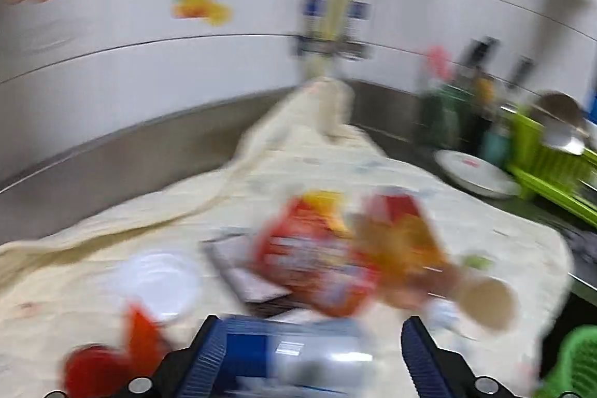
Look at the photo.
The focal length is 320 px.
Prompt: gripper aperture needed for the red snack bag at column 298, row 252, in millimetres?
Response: It measures about 65 mm.

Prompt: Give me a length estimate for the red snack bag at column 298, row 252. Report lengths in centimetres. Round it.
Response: It measures roughly 10 cm.

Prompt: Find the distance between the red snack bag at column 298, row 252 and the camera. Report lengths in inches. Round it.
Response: 10 in or so.

